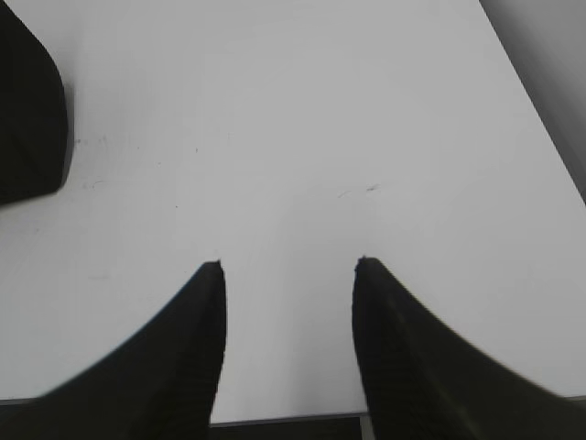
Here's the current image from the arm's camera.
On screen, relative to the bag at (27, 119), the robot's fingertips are lower.
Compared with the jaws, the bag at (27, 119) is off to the left.
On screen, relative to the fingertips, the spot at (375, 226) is higher.
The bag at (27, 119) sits 36.2 cm from the camera.
